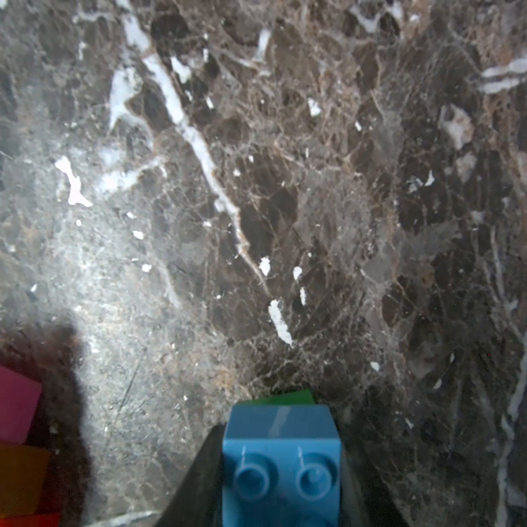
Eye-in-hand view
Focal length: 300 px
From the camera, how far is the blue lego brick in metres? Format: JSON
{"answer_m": 0.078}
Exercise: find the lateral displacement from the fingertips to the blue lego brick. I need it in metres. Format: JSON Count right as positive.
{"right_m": 0.001}
